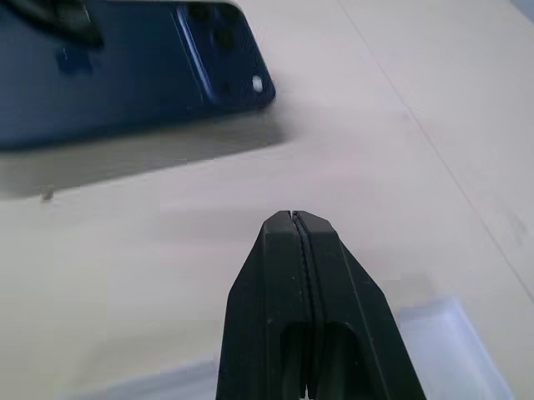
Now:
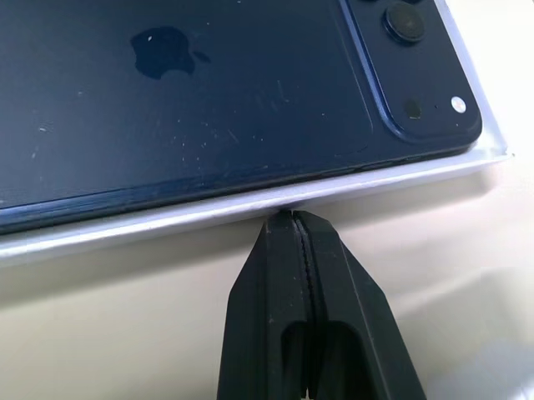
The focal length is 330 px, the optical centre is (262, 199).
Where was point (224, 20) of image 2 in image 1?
out of view
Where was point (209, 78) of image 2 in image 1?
out of view
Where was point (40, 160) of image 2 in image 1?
out of view
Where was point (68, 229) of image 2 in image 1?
out of view
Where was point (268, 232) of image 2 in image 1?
on the gripper
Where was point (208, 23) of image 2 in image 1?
out of view
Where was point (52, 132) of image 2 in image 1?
out of view
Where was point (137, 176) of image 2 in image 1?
out of view
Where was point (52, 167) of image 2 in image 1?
out of view
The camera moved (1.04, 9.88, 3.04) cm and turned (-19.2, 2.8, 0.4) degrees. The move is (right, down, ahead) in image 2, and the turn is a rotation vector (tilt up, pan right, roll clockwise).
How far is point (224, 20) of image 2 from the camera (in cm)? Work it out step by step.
Same point in image 1: out of view, so can't triangulate
Estimated depth ≈ 9.3 cm
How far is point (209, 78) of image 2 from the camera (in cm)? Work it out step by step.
Same point in image 1: out of view, so can't triangulate
Estimated depth ≈ 8.7 cm
